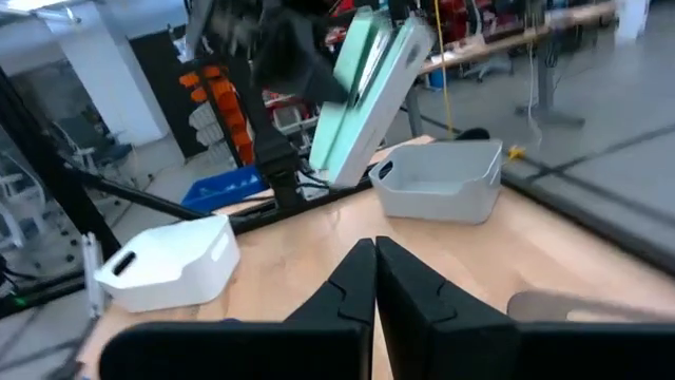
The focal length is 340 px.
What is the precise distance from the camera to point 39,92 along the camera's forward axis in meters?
4.336

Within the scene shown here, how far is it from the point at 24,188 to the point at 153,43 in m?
1.985

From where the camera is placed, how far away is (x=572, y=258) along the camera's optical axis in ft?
1.328

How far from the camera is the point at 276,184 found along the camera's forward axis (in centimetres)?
68.4

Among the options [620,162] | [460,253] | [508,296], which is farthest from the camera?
[620,162]

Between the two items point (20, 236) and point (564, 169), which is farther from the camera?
point (20, 236)

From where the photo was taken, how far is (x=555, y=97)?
125.11 inches

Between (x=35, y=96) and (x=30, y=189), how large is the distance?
198.6cm

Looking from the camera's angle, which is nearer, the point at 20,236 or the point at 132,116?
the point at 20,236

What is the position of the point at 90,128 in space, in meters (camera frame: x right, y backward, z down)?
(-3.283, -4.460, -0.846)

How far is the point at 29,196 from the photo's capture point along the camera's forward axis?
10.136 feet

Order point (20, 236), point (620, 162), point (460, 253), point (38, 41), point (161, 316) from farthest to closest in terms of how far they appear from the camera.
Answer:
1. point (38, 41)
2. point (20, 236)
3. point (620, 162)
4. point (161, 316)
5. point (460, 253)

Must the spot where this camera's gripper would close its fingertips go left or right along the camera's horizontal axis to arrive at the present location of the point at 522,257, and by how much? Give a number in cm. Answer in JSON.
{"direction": "right", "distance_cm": 22.1}

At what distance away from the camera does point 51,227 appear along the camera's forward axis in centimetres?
317.3

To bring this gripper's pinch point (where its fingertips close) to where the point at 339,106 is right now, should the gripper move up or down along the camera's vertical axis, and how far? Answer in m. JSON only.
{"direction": "up", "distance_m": 0.081}

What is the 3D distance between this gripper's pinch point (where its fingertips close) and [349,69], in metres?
0.168

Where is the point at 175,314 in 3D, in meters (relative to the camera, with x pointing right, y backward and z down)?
(-0.252, -0.523, 0.187)

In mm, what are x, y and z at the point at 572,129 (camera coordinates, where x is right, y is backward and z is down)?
(1753, -2550, -475)

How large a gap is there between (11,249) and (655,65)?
19.354 feet

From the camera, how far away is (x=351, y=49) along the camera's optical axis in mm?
239

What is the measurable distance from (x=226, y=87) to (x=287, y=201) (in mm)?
2034

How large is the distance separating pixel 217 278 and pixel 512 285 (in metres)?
0.415

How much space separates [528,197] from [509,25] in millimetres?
2465

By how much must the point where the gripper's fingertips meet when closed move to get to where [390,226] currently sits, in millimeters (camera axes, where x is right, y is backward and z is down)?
(76, -465, 38)

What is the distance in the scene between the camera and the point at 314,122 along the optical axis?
7.411ft

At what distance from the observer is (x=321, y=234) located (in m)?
0.612

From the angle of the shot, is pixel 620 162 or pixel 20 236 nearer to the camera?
pixel 620 162
